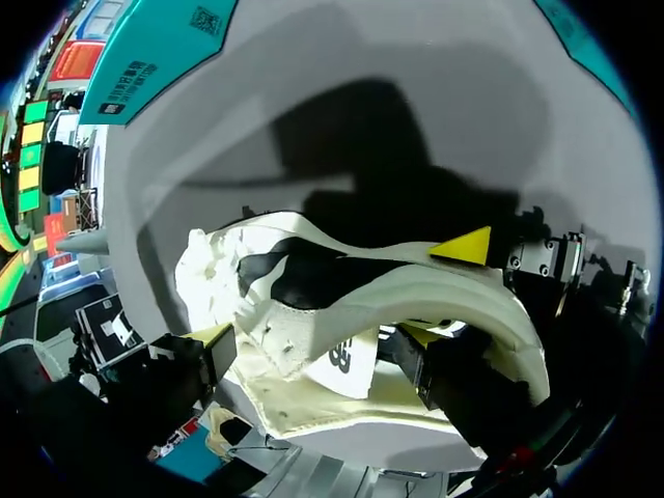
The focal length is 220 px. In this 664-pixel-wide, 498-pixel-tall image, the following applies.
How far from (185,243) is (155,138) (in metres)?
0.190

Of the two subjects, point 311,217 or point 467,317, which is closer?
point 467,317

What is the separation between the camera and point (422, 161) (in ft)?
0.428

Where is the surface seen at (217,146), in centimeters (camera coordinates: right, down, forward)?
(-11.1, -10.5, 19.1)

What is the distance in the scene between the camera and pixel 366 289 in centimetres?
8.6

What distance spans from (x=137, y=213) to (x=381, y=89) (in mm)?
436

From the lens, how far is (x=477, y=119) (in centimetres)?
10.6

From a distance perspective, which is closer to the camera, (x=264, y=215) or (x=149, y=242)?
(x=264, y=215)

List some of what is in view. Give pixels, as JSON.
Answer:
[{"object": "shoe", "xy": [310, 291]}]

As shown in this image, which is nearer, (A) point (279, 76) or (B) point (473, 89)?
(B) point (473, 89)

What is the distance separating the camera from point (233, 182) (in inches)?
7.56

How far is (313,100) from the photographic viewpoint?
0.147 metres

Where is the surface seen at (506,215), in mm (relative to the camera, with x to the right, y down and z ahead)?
(129, -23, 114)

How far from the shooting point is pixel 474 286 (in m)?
0.077

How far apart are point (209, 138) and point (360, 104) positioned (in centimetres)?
16.3

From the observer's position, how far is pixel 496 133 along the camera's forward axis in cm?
10.2

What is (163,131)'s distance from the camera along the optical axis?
227 mm

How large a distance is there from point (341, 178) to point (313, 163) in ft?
0.085
